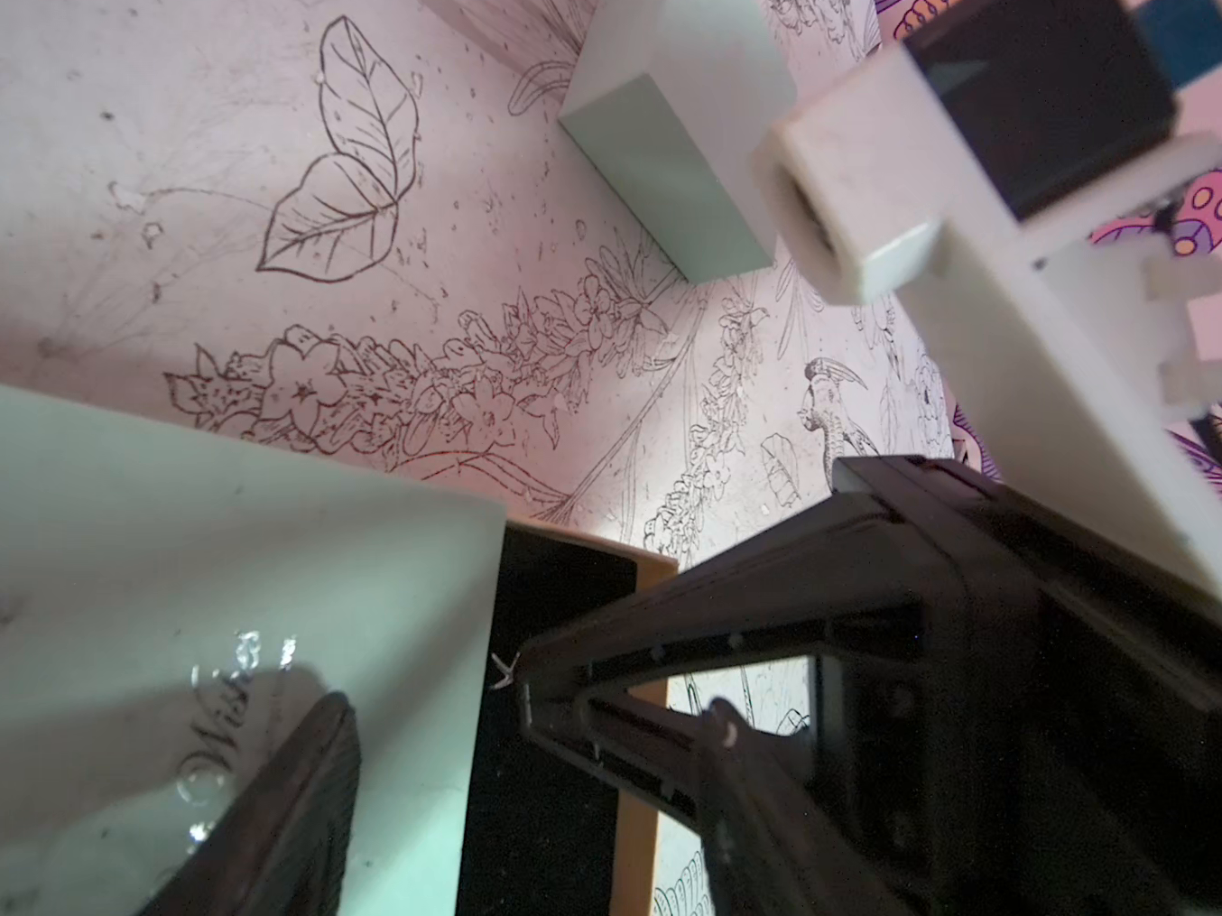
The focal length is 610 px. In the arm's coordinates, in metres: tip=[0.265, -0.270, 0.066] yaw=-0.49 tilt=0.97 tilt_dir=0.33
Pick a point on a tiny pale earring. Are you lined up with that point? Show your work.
Tiny pale earring: at (505, 671)
Going straight down, the gripper lands at: (440, 699)
Gap right in the image ≈ 0.028 m
Gap up in the image ≈ -0.002 m
Image right, in the arm's axes = (cos(yaw), sin(yaw)) = (cos(-0.49), sin(-0.49)) = (0.882, -0.471)
Image up, in the arm's axes = (-sin(yaw), cos(yaw)) = (0.471, 0.882)
Move = gap right · image right + gap up · image up = 0.028 · (0.882, -0.471) + (-0.002) · (0.471, 0.882) = (0.024, -0.015) m
New position = tip + move = (0.265, -0.270) + (0.024, -0.015) = (0.289, -0.285) m
Length of the move = √(0.024² + (-0.015)²) = 0.028 m
Lined up (within 0.02 m)? 0.028 ≥ 0.02, so no
